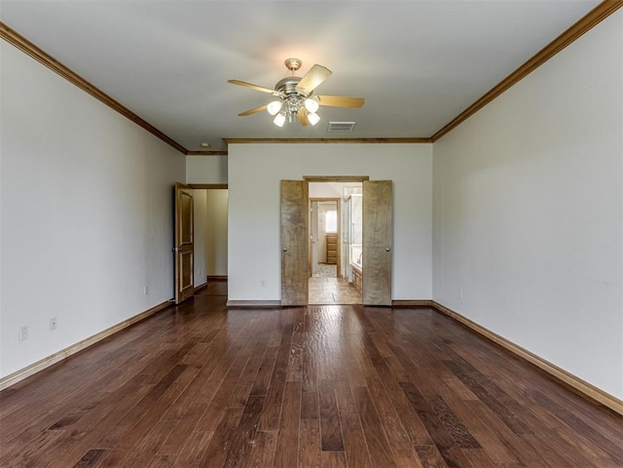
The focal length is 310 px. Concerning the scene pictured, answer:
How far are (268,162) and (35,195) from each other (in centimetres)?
307

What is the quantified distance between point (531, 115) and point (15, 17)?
13.6 feet

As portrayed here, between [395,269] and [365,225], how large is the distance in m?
0.88

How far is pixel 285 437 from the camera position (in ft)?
5.74

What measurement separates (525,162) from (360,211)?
4.70m

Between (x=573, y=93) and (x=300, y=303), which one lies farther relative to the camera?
(x=300, y=303)

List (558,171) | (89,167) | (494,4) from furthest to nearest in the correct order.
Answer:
(89,167) > (558,171) > (494,4)

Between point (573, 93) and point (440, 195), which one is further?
point (440, 195)

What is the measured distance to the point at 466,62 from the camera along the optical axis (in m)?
2.79

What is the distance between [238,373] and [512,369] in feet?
7.59

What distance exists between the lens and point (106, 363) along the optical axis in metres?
2.77

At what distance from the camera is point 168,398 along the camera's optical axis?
7.11ft

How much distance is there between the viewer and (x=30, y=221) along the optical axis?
8.24 ft

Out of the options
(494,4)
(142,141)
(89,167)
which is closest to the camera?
(494,4)

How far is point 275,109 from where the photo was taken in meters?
2.71

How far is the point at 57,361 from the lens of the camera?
2.76 meters

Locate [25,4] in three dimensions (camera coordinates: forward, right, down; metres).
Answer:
(2.06, -1.91, -1.53)

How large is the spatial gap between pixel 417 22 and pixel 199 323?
13.0 ft

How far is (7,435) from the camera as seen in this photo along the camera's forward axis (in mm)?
1762

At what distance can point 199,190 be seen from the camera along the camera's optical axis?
6.62 m

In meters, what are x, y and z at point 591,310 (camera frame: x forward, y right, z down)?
(2.19, 1.99, 0.54)

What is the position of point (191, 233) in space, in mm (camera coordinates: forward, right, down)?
(5719, -2228, -9)
